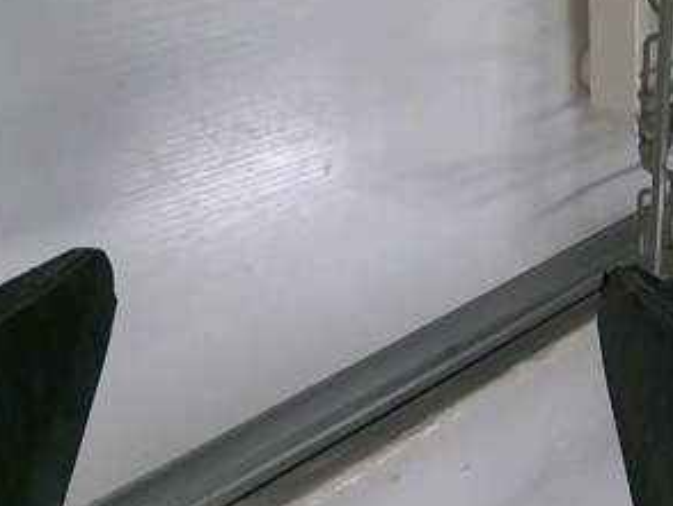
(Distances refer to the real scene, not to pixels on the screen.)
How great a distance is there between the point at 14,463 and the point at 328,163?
30.1 cm

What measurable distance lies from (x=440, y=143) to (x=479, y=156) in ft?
0.10

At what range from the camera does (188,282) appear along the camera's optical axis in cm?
38.9

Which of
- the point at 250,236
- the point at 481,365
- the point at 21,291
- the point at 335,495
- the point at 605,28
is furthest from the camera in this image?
the point at 481,365

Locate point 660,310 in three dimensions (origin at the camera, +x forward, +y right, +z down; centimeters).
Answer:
(11.6, 4.2, 0.7)

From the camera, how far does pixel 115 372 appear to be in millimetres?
383

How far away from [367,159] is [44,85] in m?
0.15

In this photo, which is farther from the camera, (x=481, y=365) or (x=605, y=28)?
(x=481, y=365)

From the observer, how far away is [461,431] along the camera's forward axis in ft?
1.71

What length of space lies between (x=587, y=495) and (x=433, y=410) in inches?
7.60

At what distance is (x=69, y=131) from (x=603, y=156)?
0.32m

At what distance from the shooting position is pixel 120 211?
0.36 metres

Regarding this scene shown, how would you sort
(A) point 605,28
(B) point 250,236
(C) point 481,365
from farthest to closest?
(C) point 481,365, (A) point 605,28, (B) point 250,236

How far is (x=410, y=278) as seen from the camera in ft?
1.53

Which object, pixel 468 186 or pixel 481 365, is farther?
pixel 481 365

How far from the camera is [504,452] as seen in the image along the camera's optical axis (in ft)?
1.82

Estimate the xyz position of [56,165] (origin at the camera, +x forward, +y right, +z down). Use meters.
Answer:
(0.337, -0.103, -0.033)

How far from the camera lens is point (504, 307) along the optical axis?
0.52 m

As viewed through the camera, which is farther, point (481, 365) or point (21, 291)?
point (481, 365)

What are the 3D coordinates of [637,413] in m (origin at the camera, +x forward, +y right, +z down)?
(0.127, 0.043, 0.023)

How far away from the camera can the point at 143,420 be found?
0.40 meters

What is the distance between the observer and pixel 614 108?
18.26 inches

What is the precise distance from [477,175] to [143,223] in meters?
0.18
